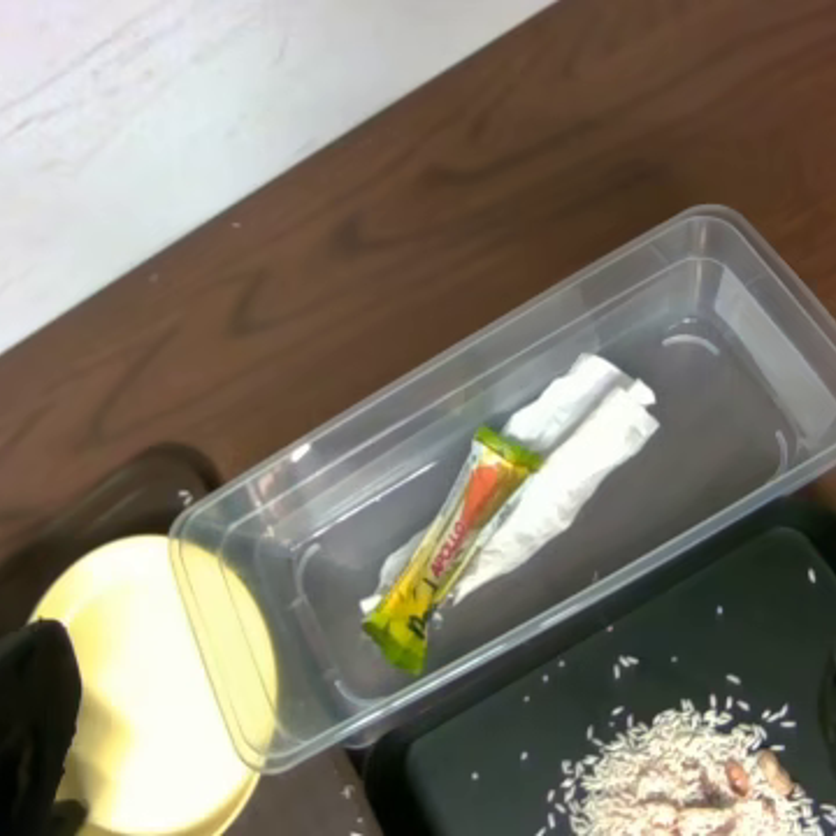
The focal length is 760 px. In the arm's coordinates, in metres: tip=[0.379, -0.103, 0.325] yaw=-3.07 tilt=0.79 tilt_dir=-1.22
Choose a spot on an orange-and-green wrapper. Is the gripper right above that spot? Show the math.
Orange-and-green wrapper: pixel (500, 465)
Where the gripper would land: (612, 672)
Offset right in the image ≈ -0.053 m
Offset up in the image ≈ 0.110 m
Image right, in the arm's axes = (cos(yaw), sin(yaw)) = (cos(-3.07), sin(-3.07)) = (-0.997, -0.072)
Image up, in the arm's axes = (-sin(yaw), cos(yaw)) = (0.072, -0.997)
Move = offset right · image right + offset up · image up = -0.053 · (-0.997, -0.072) + 0.110 · (0.072, -0.997) = (0.061, -0.106) m
Target = tip + move = (0.379, -0.103) + (0.061, -0.106) = (0.440, -0.209) m
Distance to move = √(0.061² + (-0.106)²) = 0.122 m
Lined up (within 0.02 m)? 0.122 ≥ 0.02, so no
